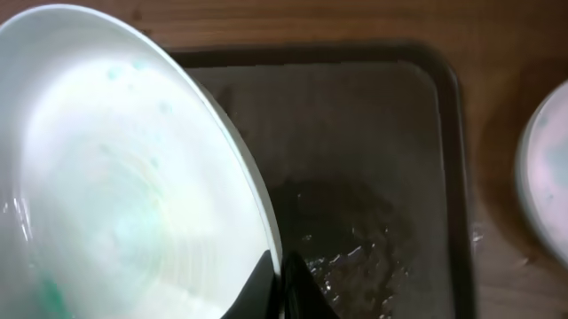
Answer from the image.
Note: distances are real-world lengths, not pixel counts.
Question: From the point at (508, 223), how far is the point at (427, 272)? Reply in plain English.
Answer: The estimated distance from the point at (427, 272) to the point at (508, 223) is 8.0 centimeters.

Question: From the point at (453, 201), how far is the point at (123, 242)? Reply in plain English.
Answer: The estimated distance from the point at (123, 242) to the point at (453, 201) is 25.0 centimeters.

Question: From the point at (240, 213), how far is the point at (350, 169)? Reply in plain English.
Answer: The estimated distance from the point at (350, 169) to the point at (240, 213) is 16.6 centimeters.

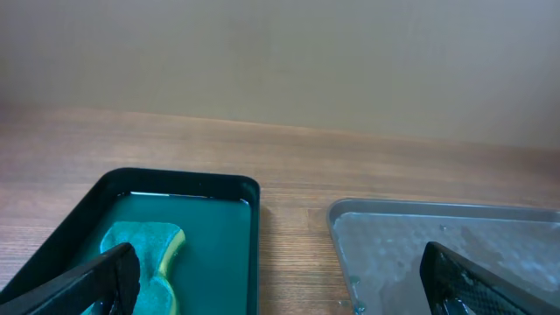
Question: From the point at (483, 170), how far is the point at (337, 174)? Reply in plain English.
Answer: The estimated distance from the point at (337, 174) to the point at (483, 170) is 31.5 centimeters.

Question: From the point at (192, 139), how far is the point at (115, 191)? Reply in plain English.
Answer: The estimated distance from the point at (115, 191) to the point at (192, 139) is 19.4 centimeters.

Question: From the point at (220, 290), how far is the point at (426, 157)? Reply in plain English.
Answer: The estimated distance from the point at (426, 157) to the point at (220, 290) is 48.2 centimeters.

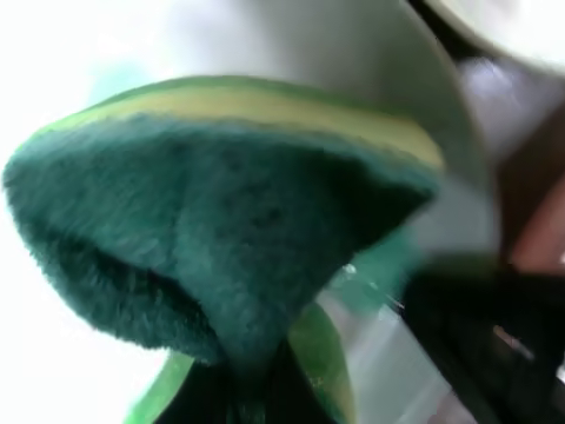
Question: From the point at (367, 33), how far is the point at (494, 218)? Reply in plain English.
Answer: The estimated distance from the point at (494, 218) to the point at (367, 33) is 7.4 centimeters.

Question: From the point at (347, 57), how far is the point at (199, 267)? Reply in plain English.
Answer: The estimated distance from the point at (199, 267) to the point at (347, 57) is 5.8 centimeters.

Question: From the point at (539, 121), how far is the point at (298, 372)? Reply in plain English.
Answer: The estimated distance from the point at (298, 372) to the point at (539, 121) is 9.9 centimeters.

